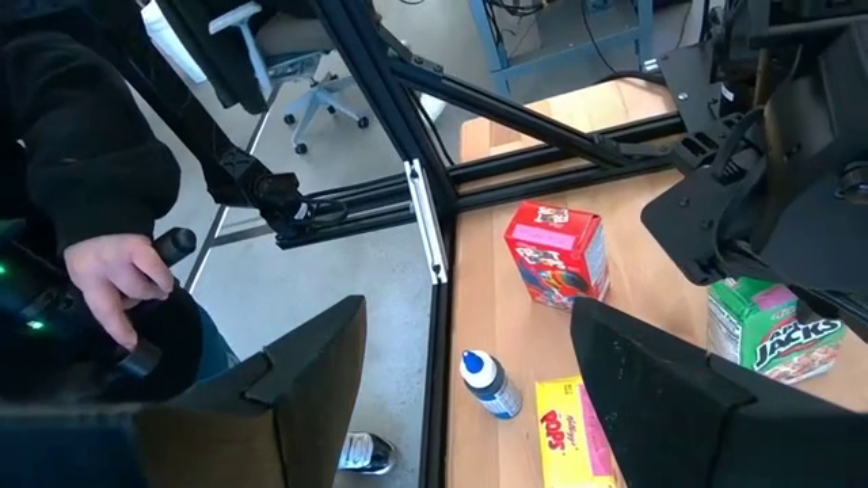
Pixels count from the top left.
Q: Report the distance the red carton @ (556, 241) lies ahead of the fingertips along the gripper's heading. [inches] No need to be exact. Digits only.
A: 10
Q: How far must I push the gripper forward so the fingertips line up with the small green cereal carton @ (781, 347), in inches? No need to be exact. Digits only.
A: 6
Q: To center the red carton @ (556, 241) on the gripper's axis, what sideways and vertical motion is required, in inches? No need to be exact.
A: right 4, then down 3
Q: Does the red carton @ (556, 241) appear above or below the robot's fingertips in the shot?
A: Above.
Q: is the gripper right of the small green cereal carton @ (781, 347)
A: Nope.
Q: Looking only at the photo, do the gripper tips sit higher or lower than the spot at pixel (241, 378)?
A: Higher.
